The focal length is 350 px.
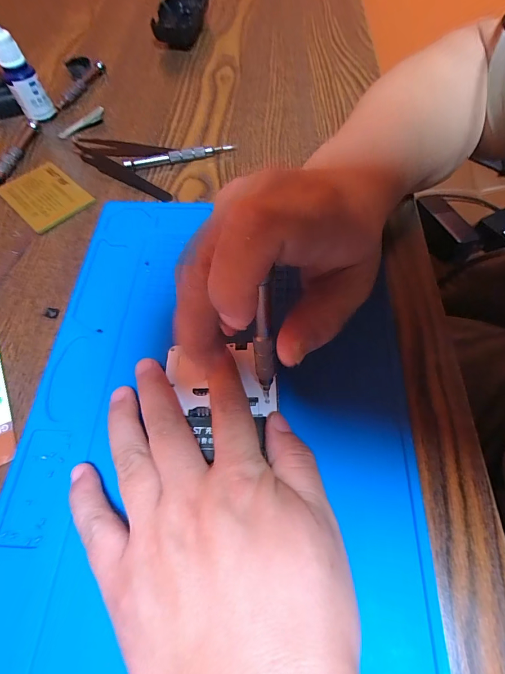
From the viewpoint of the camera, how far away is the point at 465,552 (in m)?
0.175

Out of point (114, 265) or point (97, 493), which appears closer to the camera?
point (97, 493)

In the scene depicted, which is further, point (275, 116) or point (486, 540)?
point (275, 116)

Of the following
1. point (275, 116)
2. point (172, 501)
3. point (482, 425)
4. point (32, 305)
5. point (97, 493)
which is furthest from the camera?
point (482, 425)

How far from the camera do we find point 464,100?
25.6 cm

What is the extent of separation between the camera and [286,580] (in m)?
0.130

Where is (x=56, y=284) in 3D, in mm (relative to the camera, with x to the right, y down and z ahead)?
(-148, -39, 264)

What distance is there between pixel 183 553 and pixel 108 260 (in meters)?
0.215

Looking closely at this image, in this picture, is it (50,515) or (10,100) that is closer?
(50,515)

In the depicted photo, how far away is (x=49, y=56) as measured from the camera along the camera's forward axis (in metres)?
0.428

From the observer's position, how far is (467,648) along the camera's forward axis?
15.9 cm

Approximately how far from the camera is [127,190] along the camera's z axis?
0.314 metres

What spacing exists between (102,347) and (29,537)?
111 mm

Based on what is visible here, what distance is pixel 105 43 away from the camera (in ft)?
1.473

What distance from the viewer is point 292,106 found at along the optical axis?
14.23 inches

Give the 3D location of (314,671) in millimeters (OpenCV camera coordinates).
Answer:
(20, 109, 113)

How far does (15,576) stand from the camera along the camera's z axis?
178mm

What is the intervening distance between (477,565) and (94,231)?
33.6 cm

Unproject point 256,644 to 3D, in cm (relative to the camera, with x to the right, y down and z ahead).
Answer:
(0.1, 10.5, 11.8)

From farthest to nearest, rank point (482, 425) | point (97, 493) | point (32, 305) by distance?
point (482, 425) → point (32, 305) → point (97, 493)

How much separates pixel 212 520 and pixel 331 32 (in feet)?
1.880

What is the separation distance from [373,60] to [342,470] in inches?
18.43

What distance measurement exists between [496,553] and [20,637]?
9.32 inches
